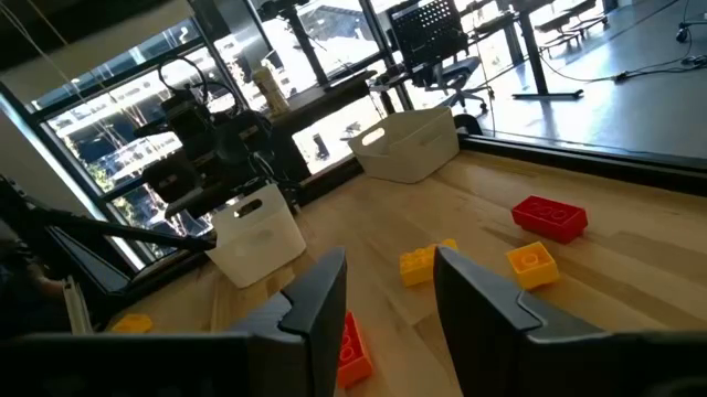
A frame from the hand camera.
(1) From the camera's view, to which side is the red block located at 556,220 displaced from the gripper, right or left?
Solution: right
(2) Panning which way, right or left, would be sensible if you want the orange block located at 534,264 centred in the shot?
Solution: right
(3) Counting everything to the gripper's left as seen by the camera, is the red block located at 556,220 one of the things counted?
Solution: no
